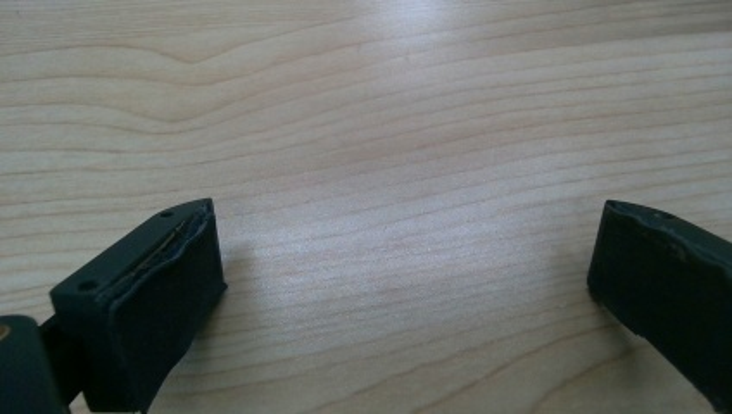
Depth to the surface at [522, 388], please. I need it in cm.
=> 8.9 cm from the camera.
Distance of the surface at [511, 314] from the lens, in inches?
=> Roughly 3.8 in from the viewpoint.
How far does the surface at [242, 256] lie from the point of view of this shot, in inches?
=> The camera is 4.0 in from the surface at [242, 256].
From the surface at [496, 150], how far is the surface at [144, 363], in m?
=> It comes to 0.103 m.
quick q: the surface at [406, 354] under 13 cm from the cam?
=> yes
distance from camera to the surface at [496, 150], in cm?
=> 11.5 cm from the camera.
